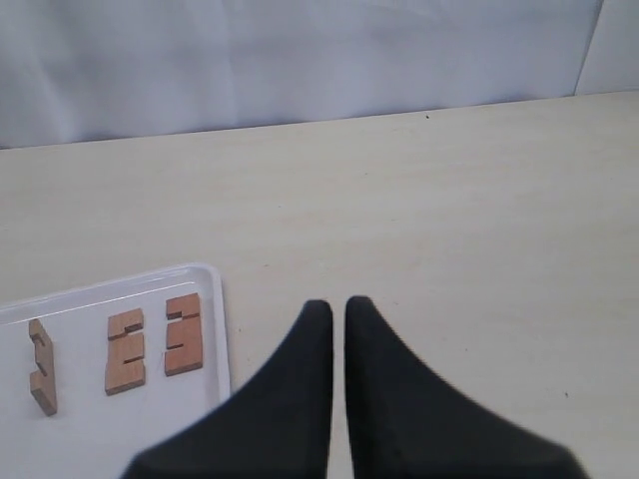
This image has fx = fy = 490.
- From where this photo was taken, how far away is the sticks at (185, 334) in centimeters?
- 37.5 cm
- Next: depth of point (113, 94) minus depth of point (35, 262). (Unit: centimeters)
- 16.9 cm
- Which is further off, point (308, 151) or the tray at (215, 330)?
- Point (308, 151)
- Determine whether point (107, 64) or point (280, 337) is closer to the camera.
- Point (280, 337)
